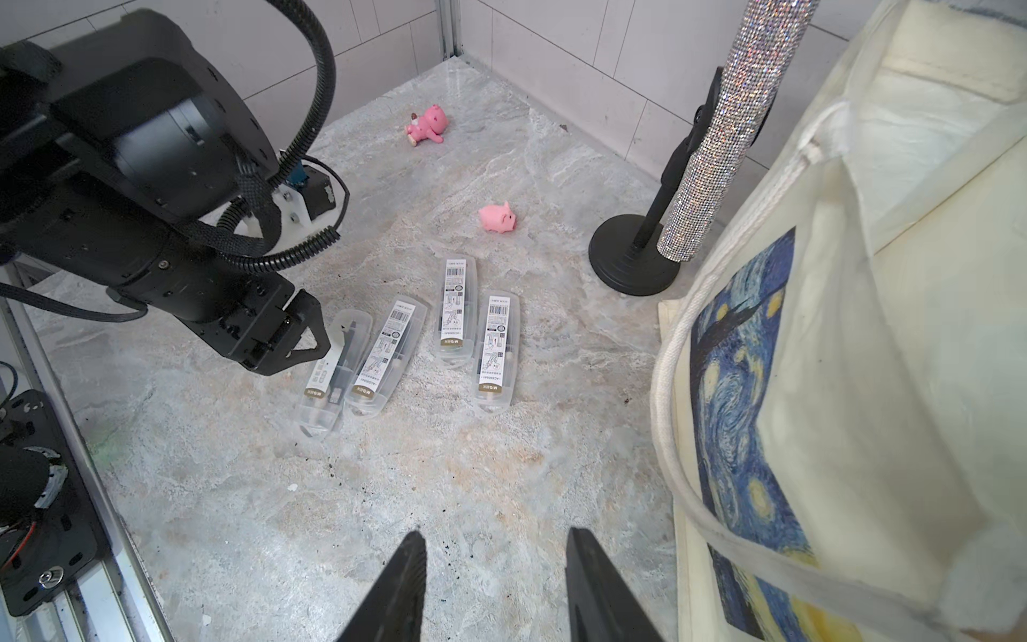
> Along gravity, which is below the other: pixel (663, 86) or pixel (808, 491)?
pixel (663, 86)
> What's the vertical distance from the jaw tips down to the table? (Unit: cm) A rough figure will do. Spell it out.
twenty-seven centimetres
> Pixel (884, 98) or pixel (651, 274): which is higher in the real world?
pixel (884, 98)
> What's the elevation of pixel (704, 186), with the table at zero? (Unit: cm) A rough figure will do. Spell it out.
seventeen centimetres
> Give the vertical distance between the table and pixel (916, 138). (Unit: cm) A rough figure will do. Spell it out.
twenty-four centimetres
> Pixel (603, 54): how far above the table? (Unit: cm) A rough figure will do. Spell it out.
eleven centimetres
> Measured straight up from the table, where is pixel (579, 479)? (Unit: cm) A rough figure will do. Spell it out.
zero centimetres
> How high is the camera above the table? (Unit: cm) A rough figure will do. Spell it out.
thirty-seven centimetres
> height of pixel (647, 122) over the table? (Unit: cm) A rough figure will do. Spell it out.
six centimetres
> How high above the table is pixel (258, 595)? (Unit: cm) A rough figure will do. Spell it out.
zero centimetres
